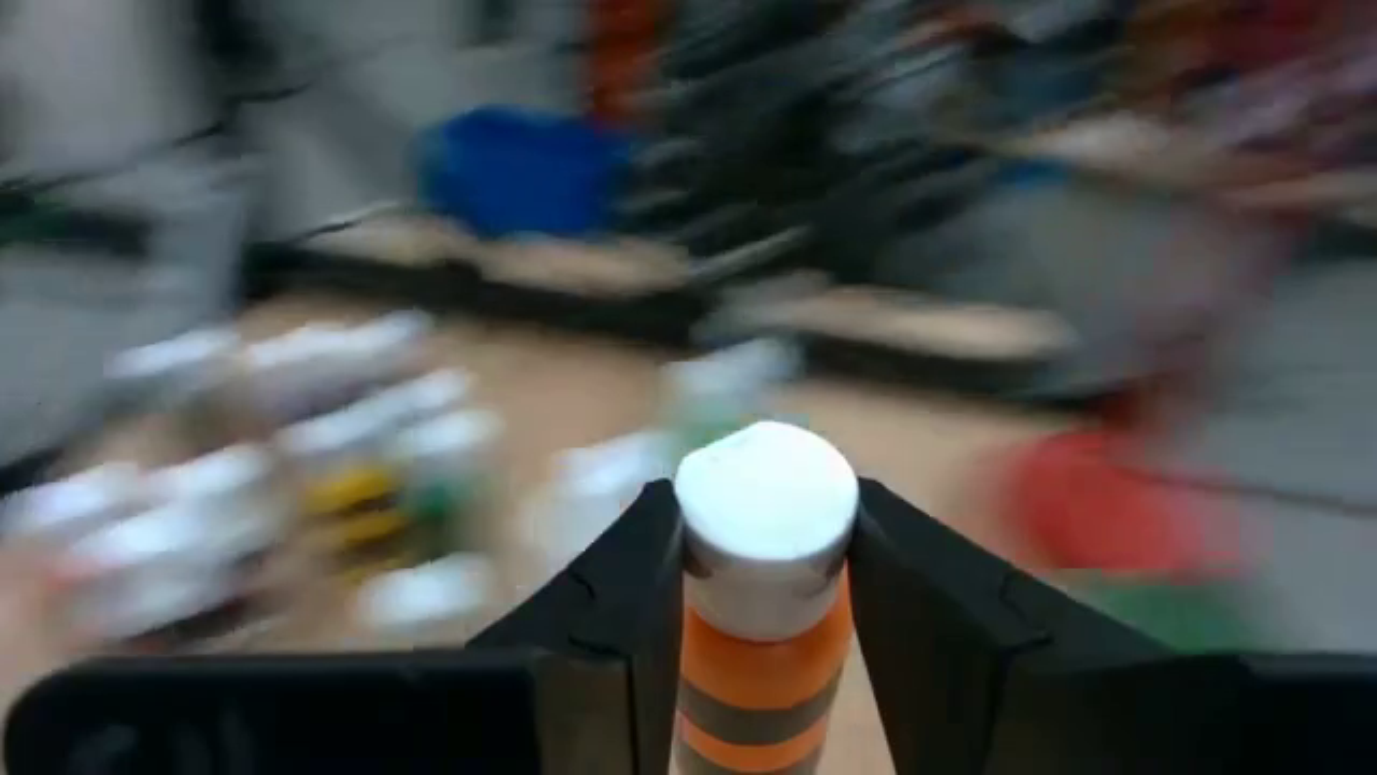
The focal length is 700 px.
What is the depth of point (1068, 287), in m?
2.904
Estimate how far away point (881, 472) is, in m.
0.526
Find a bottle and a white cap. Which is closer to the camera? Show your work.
Bottle: at (442, 451), depth ≈ 33.5 cm
White cap: at (767, 491), depth ≈ 9.7 cm
Comparison: 9.7 < 33.5
Closer: white cap
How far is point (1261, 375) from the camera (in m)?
2.630
